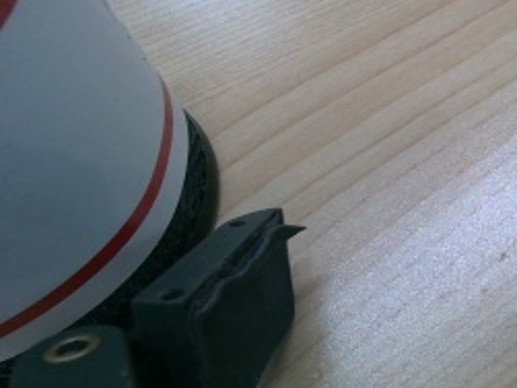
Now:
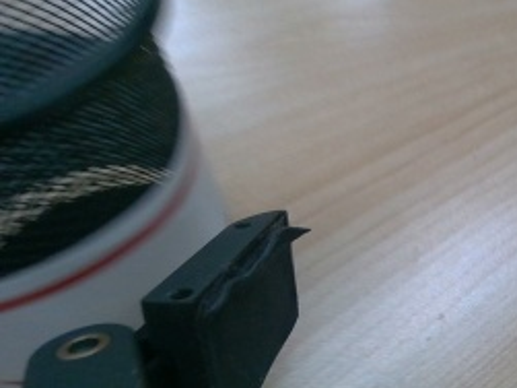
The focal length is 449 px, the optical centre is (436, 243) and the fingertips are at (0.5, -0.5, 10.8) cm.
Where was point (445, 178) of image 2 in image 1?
[506, 51]
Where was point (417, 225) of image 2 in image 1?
[464, 122]
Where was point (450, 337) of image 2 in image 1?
out of view
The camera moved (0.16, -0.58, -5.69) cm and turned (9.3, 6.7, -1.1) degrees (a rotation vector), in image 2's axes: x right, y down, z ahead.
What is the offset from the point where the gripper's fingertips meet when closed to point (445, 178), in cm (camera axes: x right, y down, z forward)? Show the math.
Match in image 1: (506, 51)
Lens distortion: small
Corrected for the turn = (506, 51) rotated by (-9.3, -6.7, 1.1) degrees = (453, 135)
Parallax in y = 135 − 178 = -43 px
Pixels from centre = 135 − 243 = -108 px
Depth = (focal length × move down − pixels from centre × move ahead) / parallax = (449 × (-0.58) − (-108) × (-5.69)) / (-43) = (-260.42 − 614.52) / (-43) = -874.94 / (-43) = 20.3 cm
Right of the camera = (x − centre x) × depth / focal length = (445 − 436) × 20.3 / 449 = 0.4 cm
Down from the camera = (y − centre y) × depth / focal length = (178 − 243) × 20.3 / 449 = -2.9 cm
From the fingertips = (right, down, depth) − fingertips = (0.4, -2.9, 20.3) − (0.5, -0.5, 10.8) = (-0.1, -2.4, 9.5) cm
If I closed now, would that point be between the fingertips? no
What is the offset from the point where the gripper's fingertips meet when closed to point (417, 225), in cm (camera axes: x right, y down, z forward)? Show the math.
Match in image 1: (464, 122)
Lens distortion: small
Corrected for the turn = (464, 122) rotated by (-9.3, -6.7, 1.1) degrees = (413, 198)
Parallax in y = 198 − 225 = -27 px
Pixels from centre = 198 − 243 = -45 px
Depth = (focal length × move down − pixels from centre × move ahead) / parallax = (449 × (-0.58) − (-45) × (-5.69)) / (-27) = (-260.42 − 256.05) / (-27) = -516.47 / (-27) = 19.1 cm
Right of the camera = (x − centre x) × depth / focal length = (417 − 436) × 19.1 / 449 = -0.8 cm
Down from the camera = (y − centre y) × depth / focal length = (225 − 243) × 19.1 / 449 = -0.8 cm
From the fingertips = (right, down, depth) − fingertips = (-0.8, -0.8, 19.1) − (0.5, -0.5, 10.8) = (-1.3, -0.3, 8.3) cm
If I closed now, would that point be between the fingertips? no
